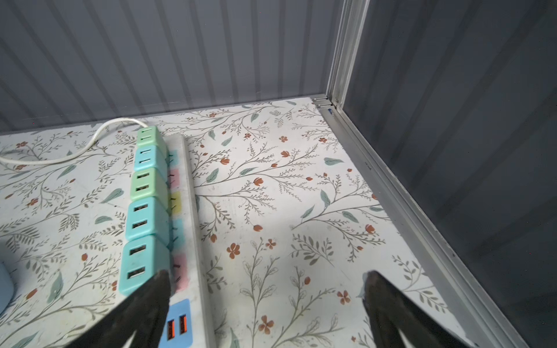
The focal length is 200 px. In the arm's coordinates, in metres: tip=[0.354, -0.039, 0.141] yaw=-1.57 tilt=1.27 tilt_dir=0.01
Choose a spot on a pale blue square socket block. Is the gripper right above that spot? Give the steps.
Pale blue square socket block: pixel (148, 215)
Where the gripper would land: (267, 331)
Gap right in the image ≈ -0.112 m
Gap up in the image ≈ 0.072 m
Image right, in the arm's axes = (cos(yaw), sin(yaw)) = (cos(-1.57), sin(-1.57)) = (0.001, -1.000)
Image up, in the arm's axes = (-sin(yaw), cos(yaw)) = (1.000, 0.001)
Move = gap right × image right + gap up × image up = -0.112 × (0.001, -1.000) + 0.072 × (1.000, 0.001) = (0.072, 0.112) m
New position = tip + move = (0.354, -0.039) + (0.072, 0.112) = (0.426, 0.073) m
Length of the move = √(0.072² + 0.112²) = 0.133 m
Lined up (within 0.02 m)? 0.133 ≥ 0.02, so no
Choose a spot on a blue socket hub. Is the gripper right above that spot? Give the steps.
Blue socket hub: pixel (149, 157)
Where the gripper would land: (267, 331)
Gap right in the image ≈ -0.143 m
Gap up in the image ≈ 0.149 m
Image right, in the arm's axes = (cos(yaw), sin(yaw)) = (cos(-1.57), sin(-1.57)) = (0.001, -1.000)
Image up, in the arm's axes = (-sin(yaw), cos(yaw)) = (1.000, 0.001)
Move = gap right × image right + gap up × image up = -0.143 × (0.001, -1.000) + 0.149 × (1.000, 0.001) = (0.149, 0.143) m
New position = tip + move = (0.354, -0.039) + (0.149, 0.143) = (0.503, 0.104) m
Length of the move = √(0.149² + 0.143²) = 0.207 m
Lined up (within 0.02 m)? 0.207 ≥ 0.02, so no
